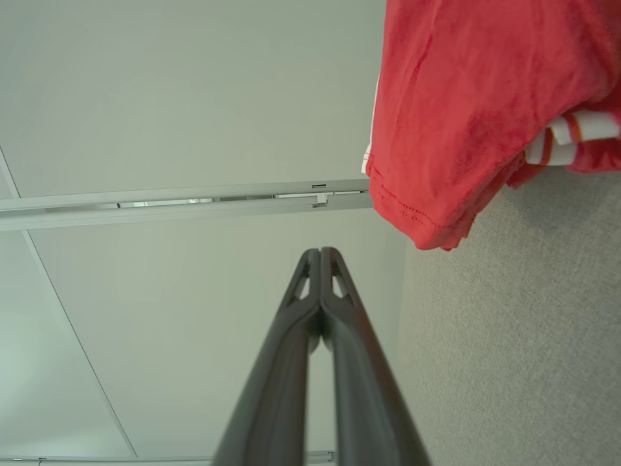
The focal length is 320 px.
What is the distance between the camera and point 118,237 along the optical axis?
18.39 inches

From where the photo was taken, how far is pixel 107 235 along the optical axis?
0.465 meters

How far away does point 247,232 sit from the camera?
47.2 cm

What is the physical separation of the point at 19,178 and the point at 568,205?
0.589 metres

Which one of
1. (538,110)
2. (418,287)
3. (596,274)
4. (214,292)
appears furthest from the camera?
(214,292)

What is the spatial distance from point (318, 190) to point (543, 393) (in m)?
0.336

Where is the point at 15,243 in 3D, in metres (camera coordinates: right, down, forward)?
(-0.443, 0.016, 0.467)

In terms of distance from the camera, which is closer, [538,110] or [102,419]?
[538,110]

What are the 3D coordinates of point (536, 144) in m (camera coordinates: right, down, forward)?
(0.080, -0.031, 0.111)

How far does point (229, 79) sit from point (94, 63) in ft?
0.529

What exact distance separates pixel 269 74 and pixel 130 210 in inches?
10.50

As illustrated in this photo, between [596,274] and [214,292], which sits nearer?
[596,274]

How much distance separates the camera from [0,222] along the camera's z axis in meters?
0.446

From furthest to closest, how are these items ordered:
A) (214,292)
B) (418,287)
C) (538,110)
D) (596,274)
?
(214,292)
(418,287)
(596,274)
(538,110)

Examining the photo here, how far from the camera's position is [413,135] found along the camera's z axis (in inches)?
5.52

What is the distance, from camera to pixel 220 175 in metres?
0.435

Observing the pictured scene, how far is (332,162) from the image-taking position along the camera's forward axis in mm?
434

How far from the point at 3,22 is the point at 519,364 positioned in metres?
0.602

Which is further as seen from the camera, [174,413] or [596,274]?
[174,413]

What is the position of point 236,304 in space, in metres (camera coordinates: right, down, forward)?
(-0.120, 0.116, 0.522)

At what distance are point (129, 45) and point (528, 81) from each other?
0.427m

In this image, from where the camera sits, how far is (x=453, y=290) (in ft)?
0.823

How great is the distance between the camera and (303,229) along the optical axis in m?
0.472
